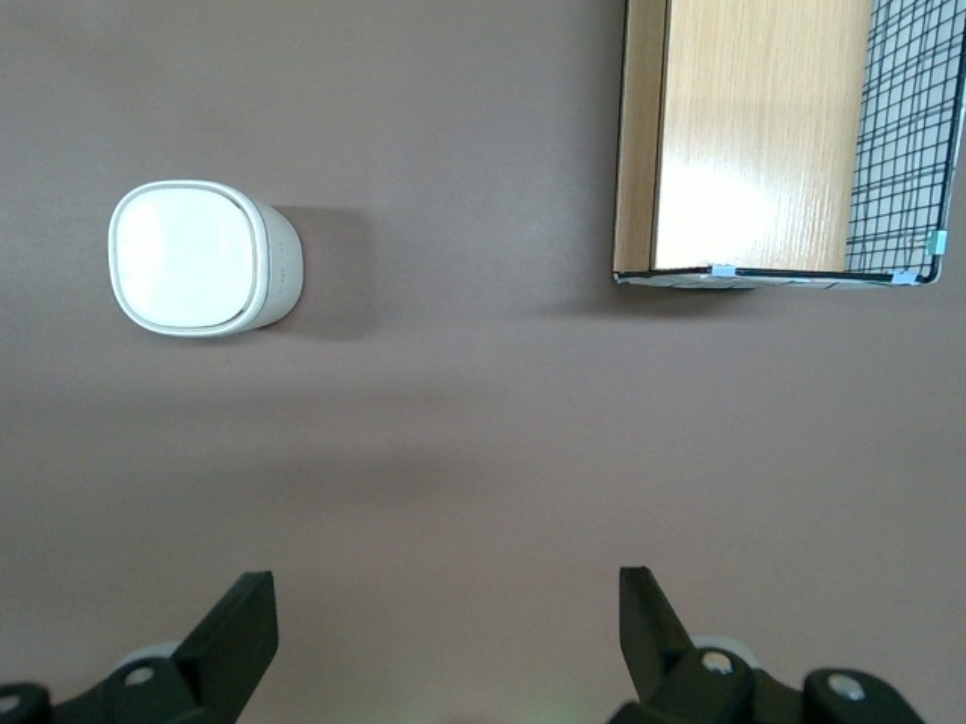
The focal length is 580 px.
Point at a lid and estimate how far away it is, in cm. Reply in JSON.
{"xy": [183, 240], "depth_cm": 48.3}
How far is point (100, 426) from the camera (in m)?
0.636
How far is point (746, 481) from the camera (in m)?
0.651
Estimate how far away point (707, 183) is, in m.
0.466
